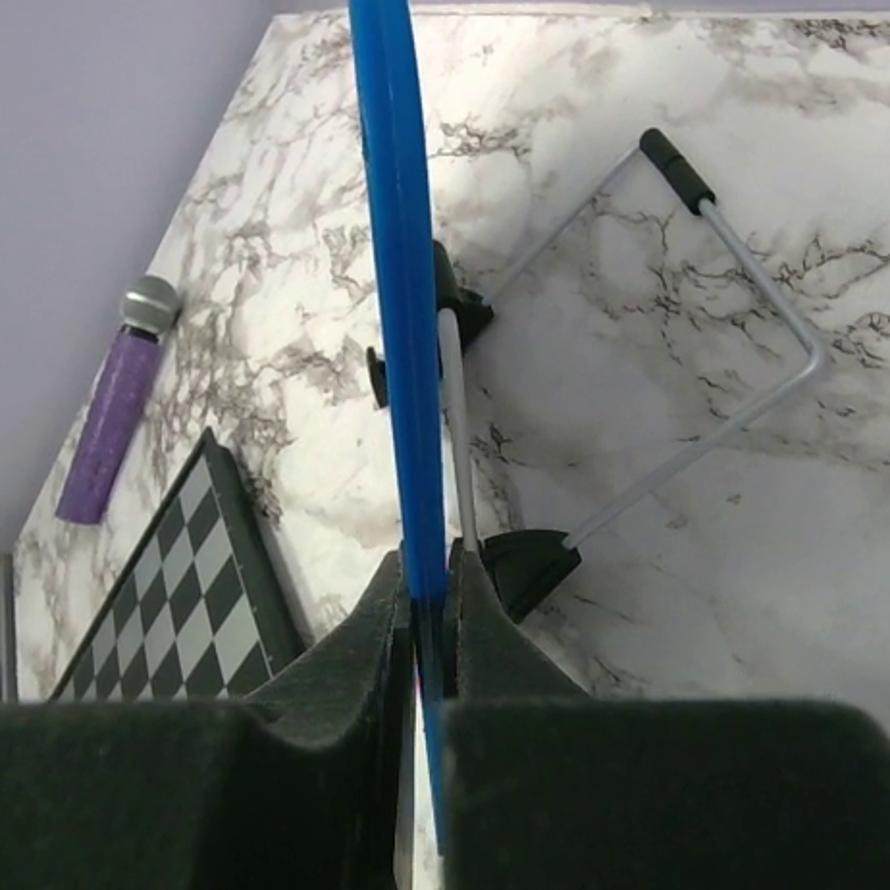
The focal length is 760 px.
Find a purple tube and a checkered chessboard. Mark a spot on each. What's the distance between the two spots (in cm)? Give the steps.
Purple tube: at (149, 309), depth ≈ 69.8 cm
Checkered chessboard: at (191, 625), depth ≈ 45.2 cm
Offset in the image plane ≈ 27.4 cm
Depth offset = 69.8 - 45.2 = 24.6 cm
Straight-line distance = √(offset in the image plane² + depth offset²) = √(27.4² + 24.6²) = 36.8 cm
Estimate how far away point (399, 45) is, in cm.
7.8
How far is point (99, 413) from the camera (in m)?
0.698
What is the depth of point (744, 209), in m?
0.275
